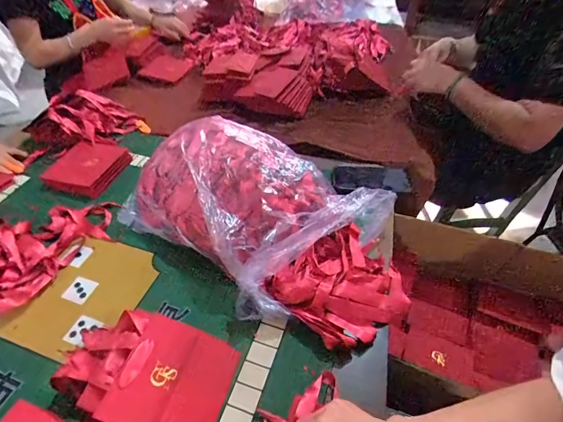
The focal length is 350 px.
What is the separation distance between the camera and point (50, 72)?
1.122 metres

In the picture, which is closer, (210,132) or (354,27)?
(210,132)

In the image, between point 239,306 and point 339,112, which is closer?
point 239,306

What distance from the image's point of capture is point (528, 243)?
1005mm

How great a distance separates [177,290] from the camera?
0.602m

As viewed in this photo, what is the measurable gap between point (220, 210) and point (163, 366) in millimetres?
235

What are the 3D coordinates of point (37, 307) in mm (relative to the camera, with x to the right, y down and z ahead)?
(-400, 158, 571)

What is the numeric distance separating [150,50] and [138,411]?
1036mm

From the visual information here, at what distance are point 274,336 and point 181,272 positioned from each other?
0.661 feet

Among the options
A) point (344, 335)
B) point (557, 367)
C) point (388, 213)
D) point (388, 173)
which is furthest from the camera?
point (388, 173)

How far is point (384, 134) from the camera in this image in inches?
40.27

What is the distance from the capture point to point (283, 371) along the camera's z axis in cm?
49.9

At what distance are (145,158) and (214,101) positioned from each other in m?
0.261

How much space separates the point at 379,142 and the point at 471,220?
45.0cm

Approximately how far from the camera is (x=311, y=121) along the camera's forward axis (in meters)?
0.957

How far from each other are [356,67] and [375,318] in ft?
2.387

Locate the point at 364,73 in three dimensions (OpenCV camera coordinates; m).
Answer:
(0.242, -0.397, 1.013)

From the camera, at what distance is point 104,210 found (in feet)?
2.271

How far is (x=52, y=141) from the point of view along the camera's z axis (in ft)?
2.658

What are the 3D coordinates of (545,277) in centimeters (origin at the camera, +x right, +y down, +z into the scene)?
(59.7, 15.0, 79.0)

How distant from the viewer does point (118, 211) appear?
2.246ft

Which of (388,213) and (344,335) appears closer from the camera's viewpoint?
(344,335)

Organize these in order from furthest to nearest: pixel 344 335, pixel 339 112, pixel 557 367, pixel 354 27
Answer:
pixel 354 27, pixel 339 112, pixel 344 335, pixel 557 367
